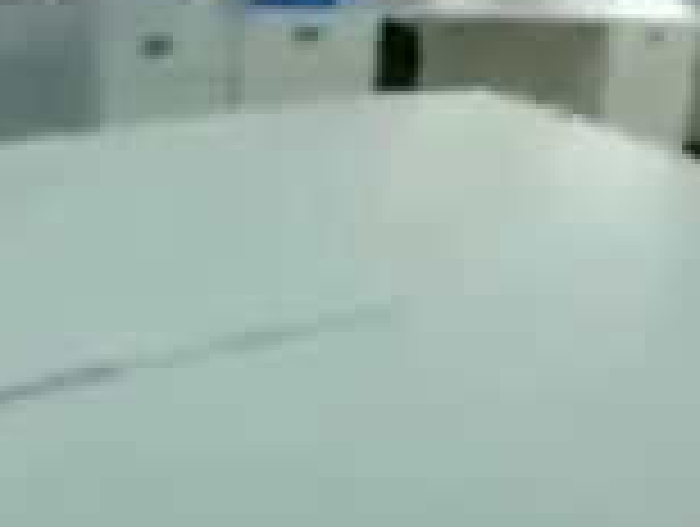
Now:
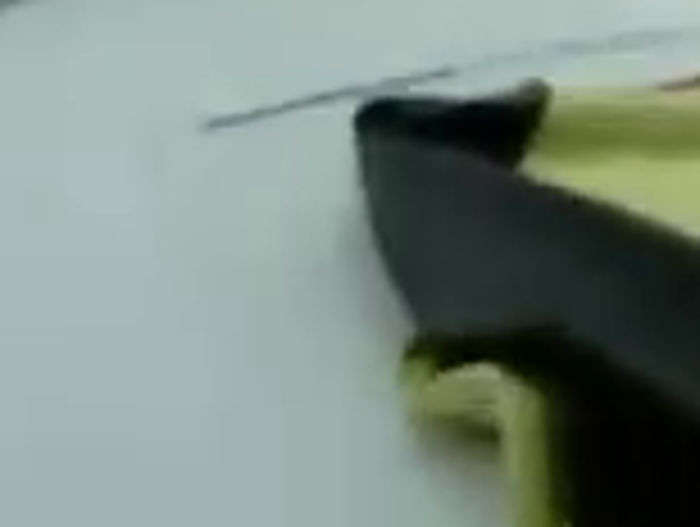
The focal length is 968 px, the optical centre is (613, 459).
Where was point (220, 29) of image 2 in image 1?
out of view
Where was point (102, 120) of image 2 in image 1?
out of view
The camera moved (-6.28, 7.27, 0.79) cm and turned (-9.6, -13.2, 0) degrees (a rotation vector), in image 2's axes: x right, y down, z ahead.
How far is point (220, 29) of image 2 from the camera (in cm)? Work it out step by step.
Match in image 1: out of view, so can't triangulate
Depth by eye ≈ 55.4 cm
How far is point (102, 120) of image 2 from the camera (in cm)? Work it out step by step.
Match in image 1: out of view, so can't triangulate
Depth by eye ≈ 43.7 cm
